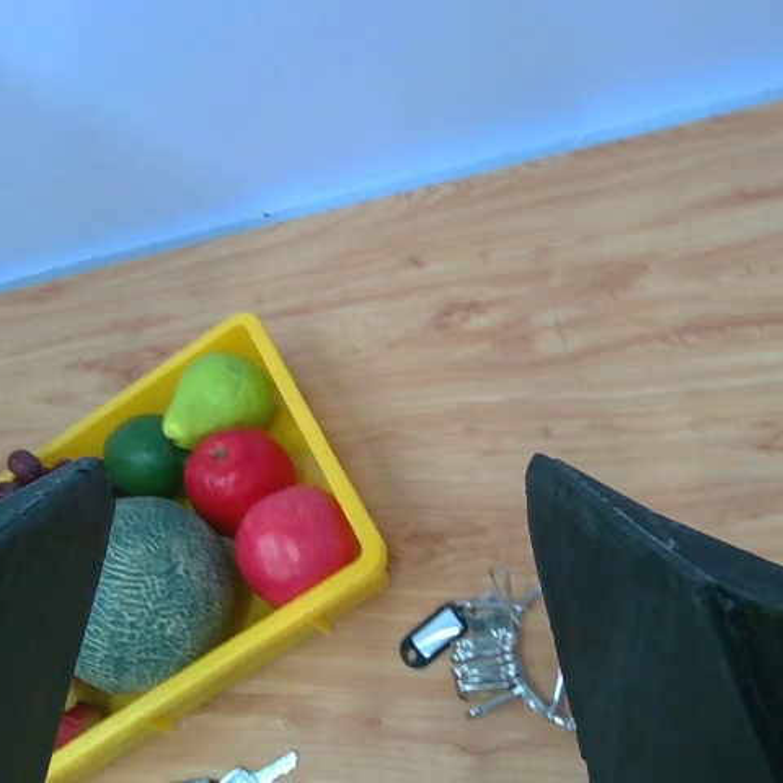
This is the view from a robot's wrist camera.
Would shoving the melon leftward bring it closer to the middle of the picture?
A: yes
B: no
B
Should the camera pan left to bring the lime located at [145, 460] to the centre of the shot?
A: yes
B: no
A
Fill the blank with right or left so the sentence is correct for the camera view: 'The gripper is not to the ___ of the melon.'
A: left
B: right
A
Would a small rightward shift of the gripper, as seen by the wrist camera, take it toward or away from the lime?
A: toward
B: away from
B
